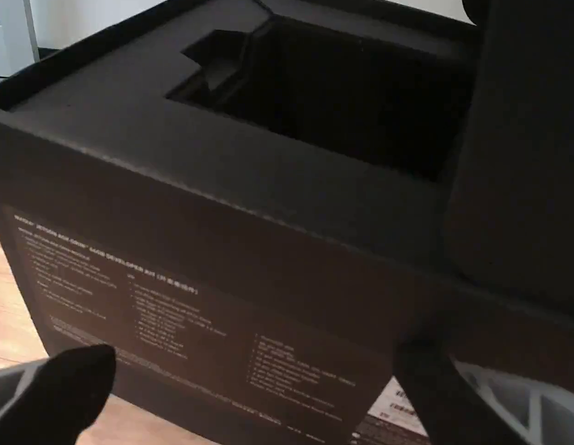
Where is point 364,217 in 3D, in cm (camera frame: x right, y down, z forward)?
(2.1, -0.2, 12.2)

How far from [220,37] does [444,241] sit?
16.7 centimetres

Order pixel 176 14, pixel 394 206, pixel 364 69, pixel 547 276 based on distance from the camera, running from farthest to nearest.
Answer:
1. pixel 364 69
2. pixel 176 14
3. pixel 394 206
4. pixel 547 276

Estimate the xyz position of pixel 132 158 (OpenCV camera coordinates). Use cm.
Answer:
(-4.1, -1.7, 11.6)

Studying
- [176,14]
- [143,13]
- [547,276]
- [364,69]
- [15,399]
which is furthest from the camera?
[364,69]

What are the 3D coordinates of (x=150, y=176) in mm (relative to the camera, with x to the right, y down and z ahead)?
(-35, -12, 114)

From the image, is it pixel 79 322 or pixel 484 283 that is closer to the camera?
pixel 484 283

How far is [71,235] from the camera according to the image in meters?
0.141

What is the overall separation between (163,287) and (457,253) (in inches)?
3.53

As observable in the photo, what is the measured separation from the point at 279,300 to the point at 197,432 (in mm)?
122

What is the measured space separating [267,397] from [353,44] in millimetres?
185

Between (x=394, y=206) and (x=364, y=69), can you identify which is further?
(x=364, y=69)

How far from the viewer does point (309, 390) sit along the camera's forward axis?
149 millimetres

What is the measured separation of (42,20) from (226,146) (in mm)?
2226

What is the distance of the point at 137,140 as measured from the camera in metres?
0.135

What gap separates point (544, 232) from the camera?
0.097 meters

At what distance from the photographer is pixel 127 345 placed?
6.84 inches

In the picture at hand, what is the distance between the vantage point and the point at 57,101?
0.477 feet

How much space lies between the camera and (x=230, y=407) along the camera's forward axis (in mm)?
177

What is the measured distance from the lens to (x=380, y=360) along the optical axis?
0.418ft

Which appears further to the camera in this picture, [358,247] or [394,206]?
[394,206]

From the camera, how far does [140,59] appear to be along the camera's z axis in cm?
18.1

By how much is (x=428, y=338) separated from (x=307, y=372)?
0.143ft
